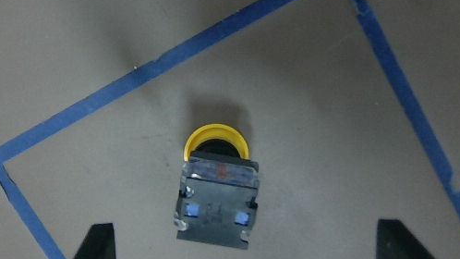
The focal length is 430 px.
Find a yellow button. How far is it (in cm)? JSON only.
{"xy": [216, 198], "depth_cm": 19.7}
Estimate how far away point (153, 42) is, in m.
0.252
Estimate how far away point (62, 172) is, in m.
0.266
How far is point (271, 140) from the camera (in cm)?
26.1
